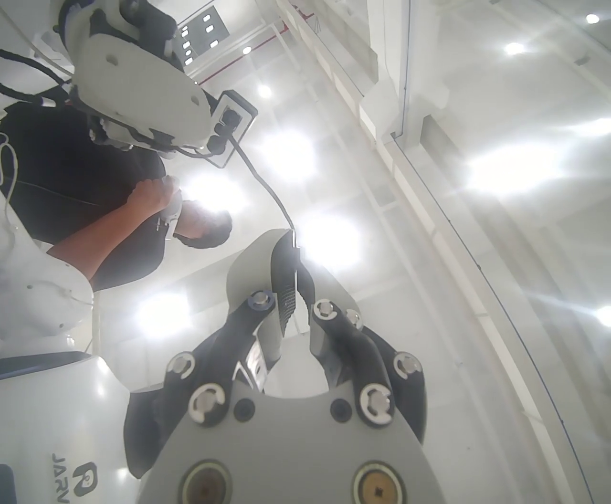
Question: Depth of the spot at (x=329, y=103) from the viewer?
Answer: 6.03m

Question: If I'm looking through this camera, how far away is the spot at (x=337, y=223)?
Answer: 5.04m

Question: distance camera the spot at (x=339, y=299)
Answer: 0.10m

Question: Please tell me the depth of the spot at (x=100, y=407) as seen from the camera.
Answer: 0.29m

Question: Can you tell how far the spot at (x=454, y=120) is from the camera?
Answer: 4.11m

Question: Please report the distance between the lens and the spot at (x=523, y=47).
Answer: 2.83m

